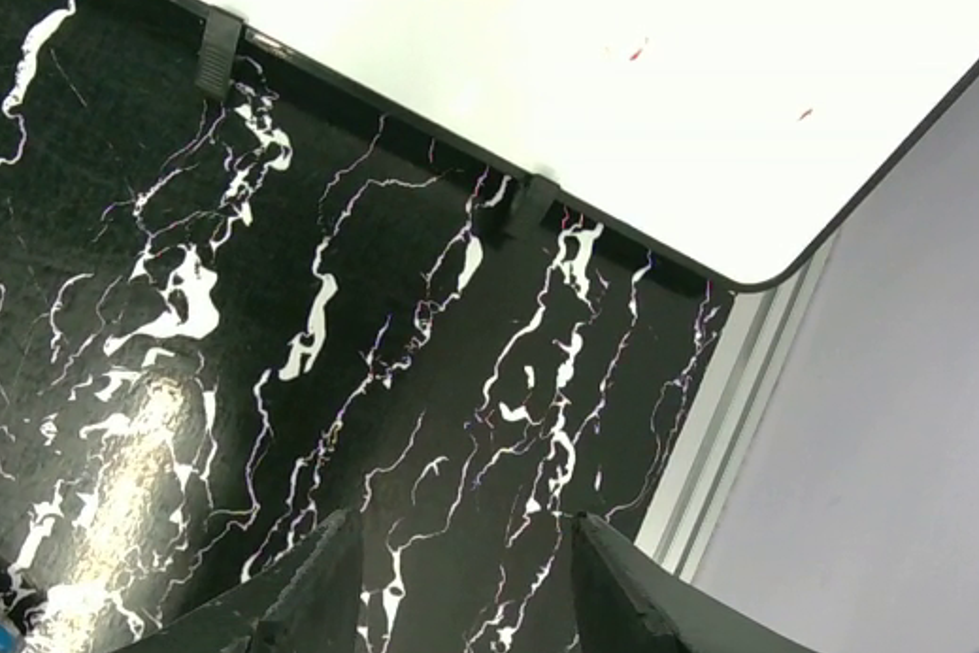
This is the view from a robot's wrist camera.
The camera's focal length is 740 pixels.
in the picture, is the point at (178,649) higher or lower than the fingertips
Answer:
The point at (178,649) is lower in the picture.
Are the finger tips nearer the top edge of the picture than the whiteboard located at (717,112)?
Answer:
No.
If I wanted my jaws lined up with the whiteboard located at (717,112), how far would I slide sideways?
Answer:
That's 10.9 centimeters to the right.
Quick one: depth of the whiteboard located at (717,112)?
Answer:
31.8 centimeters.
